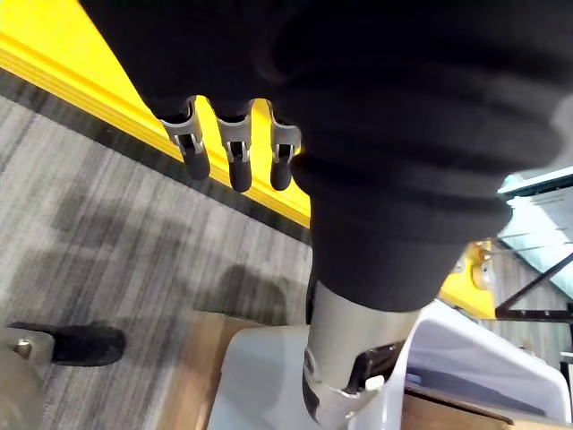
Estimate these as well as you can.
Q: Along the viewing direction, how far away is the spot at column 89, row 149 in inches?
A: 21.2
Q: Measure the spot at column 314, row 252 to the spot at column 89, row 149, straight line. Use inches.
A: 24.8
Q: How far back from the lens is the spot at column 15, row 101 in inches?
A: 19.2
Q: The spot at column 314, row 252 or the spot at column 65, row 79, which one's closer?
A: spot at column 314, row 252
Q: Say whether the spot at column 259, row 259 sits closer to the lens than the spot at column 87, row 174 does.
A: no
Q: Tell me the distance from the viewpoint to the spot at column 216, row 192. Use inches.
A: 26.2
